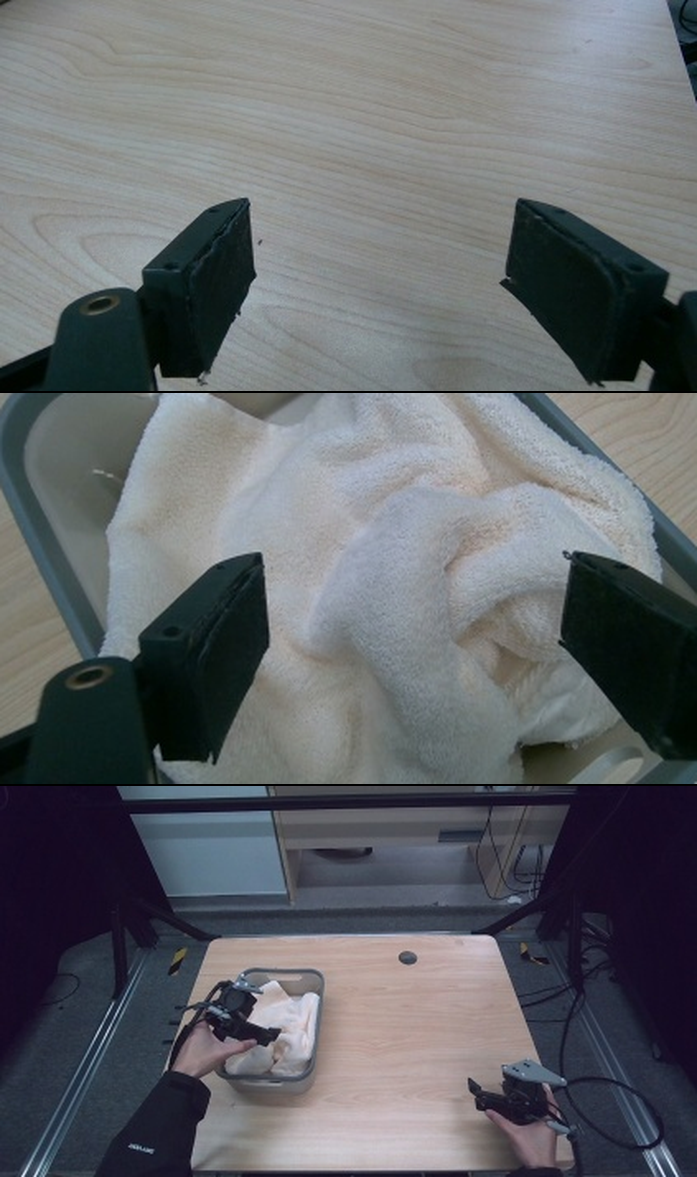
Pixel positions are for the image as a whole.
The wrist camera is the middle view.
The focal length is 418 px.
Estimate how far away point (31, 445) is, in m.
0.181
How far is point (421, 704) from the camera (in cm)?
12.6
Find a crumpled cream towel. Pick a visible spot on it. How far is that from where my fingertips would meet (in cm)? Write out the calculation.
Where the fingertips would meet: pixel (408, 581), depth ≈ 11.4 cm
Crumpled cream towel: pixel (398, 562), depth ≈ 13.5 cm
Ahead = object depth - fingertip depth = 13.5 - 11.4 = 2.1 cm
Right of the fingertips ≈ -0.1 cm
Down from the fingertips ≈ -0.5 cm
Straight-line distance = √(ahead² + right² + down²) = √(2.1² + (-0.1)² + (-0.5)²) = 2.2 cm
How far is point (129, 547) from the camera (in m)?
0.178
